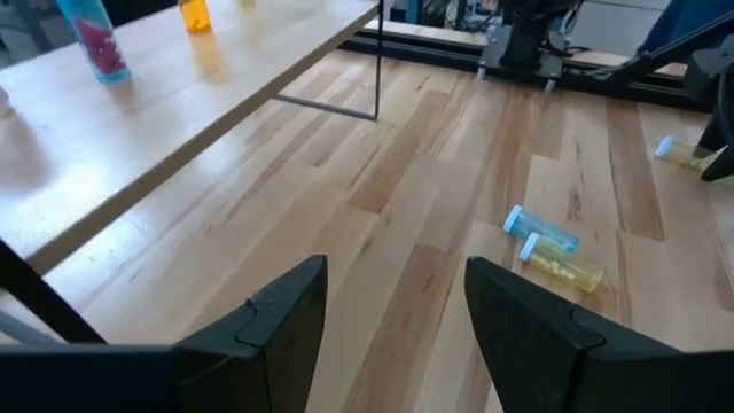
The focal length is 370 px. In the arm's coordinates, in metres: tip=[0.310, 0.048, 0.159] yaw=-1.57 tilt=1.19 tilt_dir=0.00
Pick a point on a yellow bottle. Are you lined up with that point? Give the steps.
Yellow bottle: at (541, 252)
Spot straight below the gripper: below the picture
Gap right in the picture ≈ 0.139 m
Gap up in the picture ≈ 0.148 m
Picture right, in the arm's axes = (cos(yaw), sin(yaw)) = (cos(-1.57), sin(-1.57)) = (0.001, -1.000)
Picture up, in the arm's axes = (-sin(yaw), cos(yaw)) = (1.000, 0.001)
Move = gap right × picture right + gap up × picture up = 0.139 × (0.001, -1.000) + 0.148 × (1.000, 0.001) = (0.148, -0.139) m
Target = tip + move = (0.310, 0.048) + (0.148, -0.139) = (0.458, -0.091) m
Length of the move = √(0.148² + (-0.139)²) = 0.203 m
Lined up (within 0.02 m)? 0.203 ≥ 0.02, so no
